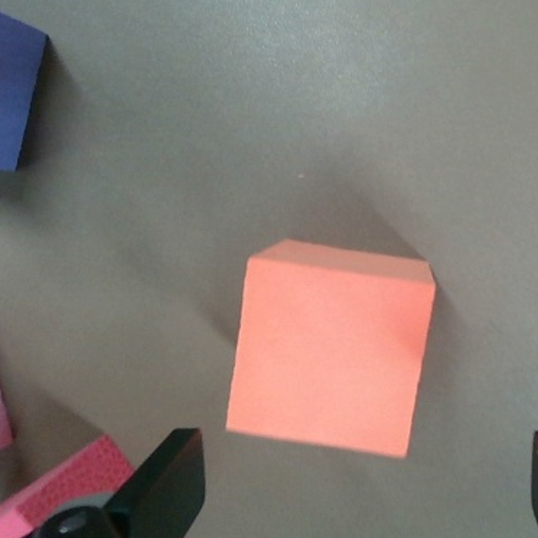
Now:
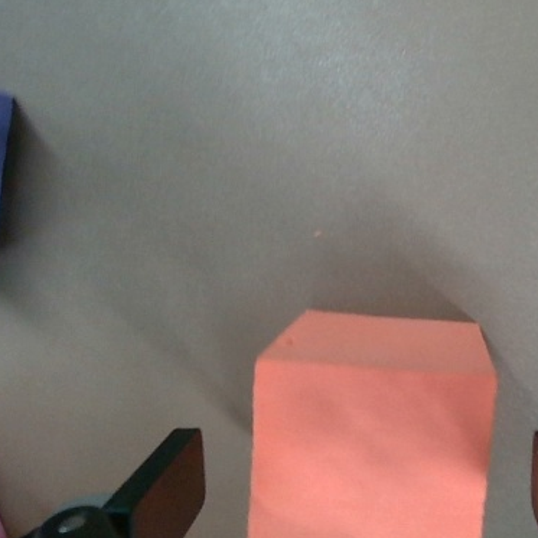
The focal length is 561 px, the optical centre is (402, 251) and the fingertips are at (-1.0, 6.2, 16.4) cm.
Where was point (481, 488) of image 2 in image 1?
[416, 372]
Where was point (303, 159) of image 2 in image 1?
[294, 112]
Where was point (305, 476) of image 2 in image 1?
[278, 357]
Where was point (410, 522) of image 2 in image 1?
[360, 396]
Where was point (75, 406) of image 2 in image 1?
[79, 307]
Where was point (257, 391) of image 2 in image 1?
[247, 285]
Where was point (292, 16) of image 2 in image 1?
out of view
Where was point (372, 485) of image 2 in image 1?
[332, 365]
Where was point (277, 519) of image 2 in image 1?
[254, 388]
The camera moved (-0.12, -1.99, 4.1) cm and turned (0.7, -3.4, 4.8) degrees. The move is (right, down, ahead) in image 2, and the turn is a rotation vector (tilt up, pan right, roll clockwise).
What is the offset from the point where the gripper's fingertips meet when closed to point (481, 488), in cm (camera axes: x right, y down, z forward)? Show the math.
Match in image 1: (416, 372)
Lens distortion: small
Corrected for the turn = (416, 372) rotated by (-0.7, 3.4, -4.8) degrees = (460, 377)
Disparity in y = 377 - 488 = -111 px
Pixels from centre = 377 - 251 = 126 px
Depth = (focal length * move down - pixels from centre * move ahead) / disparity = (561 * (-1.99) - 126 * 4.1) / (-111) = (-1116.39 - 516.6) / (-111) = -1632.99 / (-111) = 14.7 cm
Right of the camera = (x - centre x) * depth / focal length = (481 - 402) * 14.7 / 561 = 2.1 cm
Down from the camera = (y - centre y) * depth / focal length = (488 - 251) * 14.7 / 561 = 6.2 cm
From the fingertips = (right, down, depth) - fingertips = (2.1, 6.2, 14.7) - (-1.0, 6.2, 16.4) = (3.1, 0.0, -1.7) cm
Would closing now pinch that exact spot? maybe
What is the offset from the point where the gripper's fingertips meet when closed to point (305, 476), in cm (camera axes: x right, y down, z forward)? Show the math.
Match in image 1: (278, 357)
Lens distortion: small
Corrected for the turn = (278, 357) rotated by (-0.7, 3.4, -4.8) degrees = (322, 371)
Disparity in y = 371 - 476 = -105 px
Pixels from centre = 371 - 251 = 120 px
Depth = (focal length * move down - pixels from centre * move ahead) / disparity = (561 * (-1.99) - 120 * 4.1) / (-105) = (-1116.39 - 492) / (-105) = -1608.39 / (-105) = 15.3 cm
Right of the camera = (x - centre x) * depth / focal length = (305 - 402) * 15.3 / 561 = -2.6 cm
Down from the camera = (y - centre y) * depth / focal length = (476 - 251) * 15.3 / 561 = 6.1 cm
From the fingertips = (right, down, depth) - fingertips = (-2.6, 6.1, 15.3) - (-1.0, 6.2, 16.4) = (-1.6, -0.1, -1.1) cm
Would closing now pinch that exact spot? yes
